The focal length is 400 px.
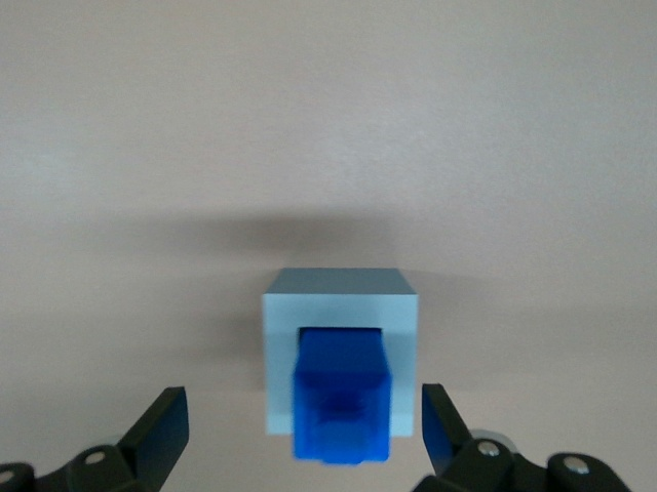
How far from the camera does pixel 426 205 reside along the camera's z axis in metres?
0.299

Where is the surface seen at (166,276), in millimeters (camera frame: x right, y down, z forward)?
(-131, 23, 310)

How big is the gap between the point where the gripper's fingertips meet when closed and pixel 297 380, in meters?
0.023

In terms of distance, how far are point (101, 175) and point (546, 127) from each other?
336mm

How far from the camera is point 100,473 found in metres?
0.091

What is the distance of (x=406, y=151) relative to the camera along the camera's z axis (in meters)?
0.293

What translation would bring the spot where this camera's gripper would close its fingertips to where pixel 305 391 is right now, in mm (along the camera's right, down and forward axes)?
(-2, 10, 19)

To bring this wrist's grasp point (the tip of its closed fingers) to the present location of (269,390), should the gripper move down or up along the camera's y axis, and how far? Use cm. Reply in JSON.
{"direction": "down", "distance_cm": 3.3}

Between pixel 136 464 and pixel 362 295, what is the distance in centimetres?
14.5

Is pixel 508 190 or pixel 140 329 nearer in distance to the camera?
pixel 508 190

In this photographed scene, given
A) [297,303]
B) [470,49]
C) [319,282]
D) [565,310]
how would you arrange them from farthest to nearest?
1. [565,310]
2. [470,49]
3. [319,282]
4. [297,303]

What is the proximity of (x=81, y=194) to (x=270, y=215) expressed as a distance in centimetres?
14.7

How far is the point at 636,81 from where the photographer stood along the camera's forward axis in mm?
284

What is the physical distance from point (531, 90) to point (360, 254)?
173 mm

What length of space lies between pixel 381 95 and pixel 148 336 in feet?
0.857

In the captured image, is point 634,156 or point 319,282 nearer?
point 319,282

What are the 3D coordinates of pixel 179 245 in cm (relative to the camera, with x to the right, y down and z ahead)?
(-11.9, -0.1, 30.6)

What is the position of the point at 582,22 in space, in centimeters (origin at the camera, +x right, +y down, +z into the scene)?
(17.7, -16.0, 27.8)

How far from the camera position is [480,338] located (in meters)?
0.313

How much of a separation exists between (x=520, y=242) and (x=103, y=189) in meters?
0.323

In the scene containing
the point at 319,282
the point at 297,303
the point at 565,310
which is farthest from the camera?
the point at 565,310

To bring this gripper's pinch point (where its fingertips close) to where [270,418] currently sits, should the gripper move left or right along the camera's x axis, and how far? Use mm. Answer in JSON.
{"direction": "left", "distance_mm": 28}

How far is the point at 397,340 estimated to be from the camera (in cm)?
23.2

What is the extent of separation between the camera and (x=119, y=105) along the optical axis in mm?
292

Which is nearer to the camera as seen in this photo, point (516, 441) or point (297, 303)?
point (297, 303)

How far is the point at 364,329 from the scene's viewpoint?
233mm

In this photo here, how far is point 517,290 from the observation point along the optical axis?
1.008ft
